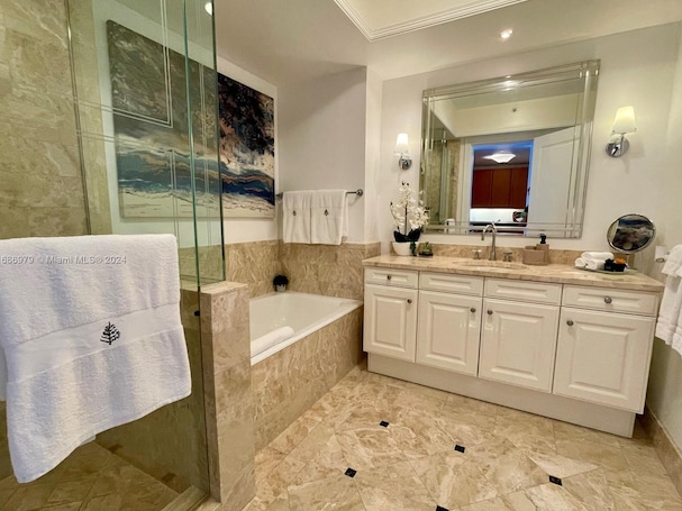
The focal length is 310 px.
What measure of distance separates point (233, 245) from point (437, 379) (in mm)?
1841

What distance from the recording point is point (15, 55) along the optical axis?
129 cm

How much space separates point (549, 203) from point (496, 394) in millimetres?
1355

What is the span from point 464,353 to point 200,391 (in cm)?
155

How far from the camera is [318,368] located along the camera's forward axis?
2.03m

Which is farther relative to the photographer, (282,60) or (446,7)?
(282,60)

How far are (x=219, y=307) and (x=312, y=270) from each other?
1.71 meters

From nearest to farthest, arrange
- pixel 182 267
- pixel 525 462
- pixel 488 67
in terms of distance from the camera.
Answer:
pixel 182 267
pixel 525 462
pixel 488 67

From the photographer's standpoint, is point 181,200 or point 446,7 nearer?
point 181,200

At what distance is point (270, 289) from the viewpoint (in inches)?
114

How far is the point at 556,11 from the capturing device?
5.68 feet

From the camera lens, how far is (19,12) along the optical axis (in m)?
1.30

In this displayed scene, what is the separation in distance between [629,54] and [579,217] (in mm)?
1010

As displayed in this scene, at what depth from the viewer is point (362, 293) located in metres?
2.64

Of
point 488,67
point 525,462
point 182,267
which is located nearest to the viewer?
point 182,267

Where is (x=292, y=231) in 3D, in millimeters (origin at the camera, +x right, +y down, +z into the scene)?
(-427, -207, 2765)

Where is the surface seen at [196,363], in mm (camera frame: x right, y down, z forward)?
(-540, 403, 1154)

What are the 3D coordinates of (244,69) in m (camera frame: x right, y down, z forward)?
(-0.76, -1.48, 2.49)

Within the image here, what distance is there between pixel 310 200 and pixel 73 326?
2037mm

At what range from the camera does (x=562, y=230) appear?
214 cm

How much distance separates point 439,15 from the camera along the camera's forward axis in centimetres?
184

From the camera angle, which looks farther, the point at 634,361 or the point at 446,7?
the point at 446,7

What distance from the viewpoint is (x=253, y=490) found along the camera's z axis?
52.3 inches
